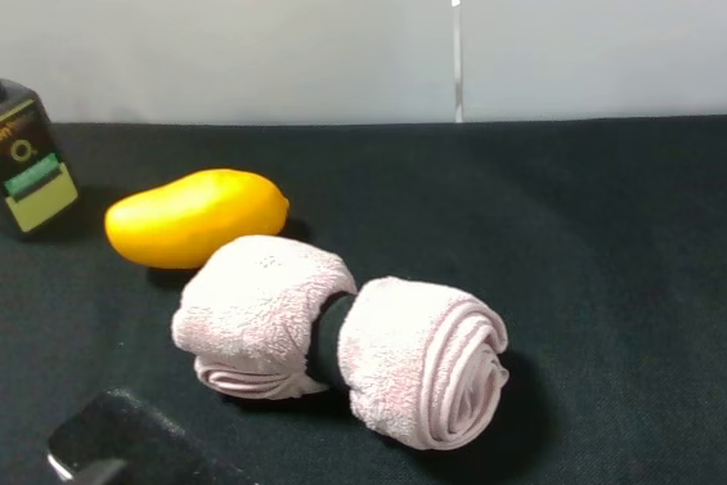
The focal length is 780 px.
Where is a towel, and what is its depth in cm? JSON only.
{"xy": [247, 313], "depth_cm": 42.0}
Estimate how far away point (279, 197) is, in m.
0.559
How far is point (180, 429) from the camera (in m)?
0.423
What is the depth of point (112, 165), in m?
0.638
